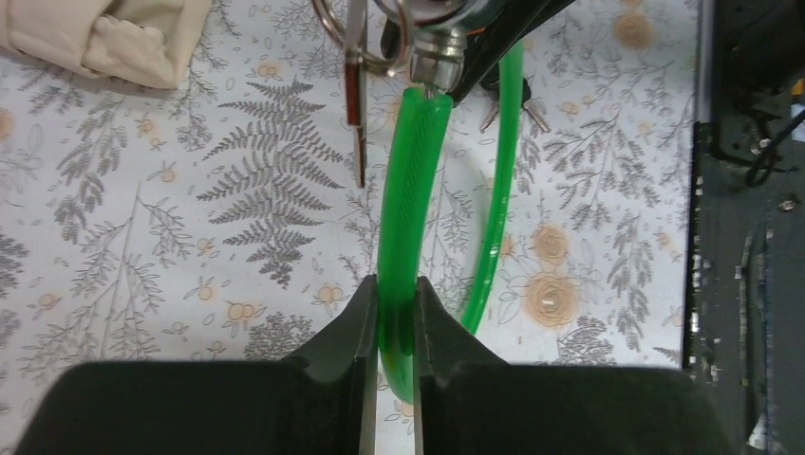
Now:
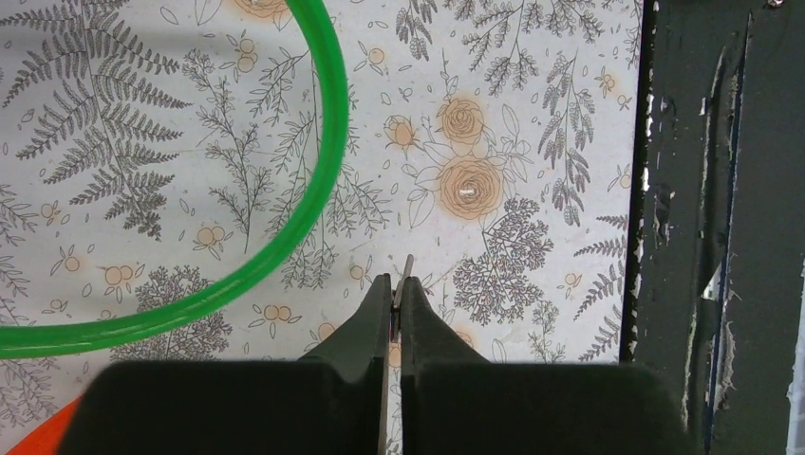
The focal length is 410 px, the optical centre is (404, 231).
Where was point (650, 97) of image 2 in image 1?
[696, 256]
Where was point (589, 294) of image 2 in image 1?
hidden
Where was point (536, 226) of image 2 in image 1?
[603, 344]
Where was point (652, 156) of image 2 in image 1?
[699, 304]
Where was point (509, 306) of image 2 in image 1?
hidden
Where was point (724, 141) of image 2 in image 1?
[756, 304]
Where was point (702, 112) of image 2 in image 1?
[737, 277]
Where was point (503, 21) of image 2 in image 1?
[587, 179]
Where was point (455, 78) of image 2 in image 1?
[548, 211]
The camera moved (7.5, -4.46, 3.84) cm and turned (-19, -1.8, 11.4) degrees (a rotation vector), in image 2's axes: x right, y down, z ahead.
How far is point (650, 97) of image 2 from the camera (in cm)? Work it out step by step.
In image 1: (696, 256)
Lens distortion: small
With the camera's turn undone = (696, 256) rotated by (19, 1.8, -11.4) degrees = (720, 51)
Disparity in x = 720 − 650 = 70 px
Pixels from centre = 720 − 404 = 316 px
Depth = (focal length × move right − pixels from centre × move ahead) / disparity = (410 × 7.5 − 316 × 3.84) / 70 = (3075 − 1213.44) / 70 = 1861.56 / 70 = 26.6 cm
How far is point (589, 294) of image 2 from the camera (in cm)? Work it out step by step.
In image 1: hidden, so can't triangulate
Depth by eye ≈ 27.1 cm
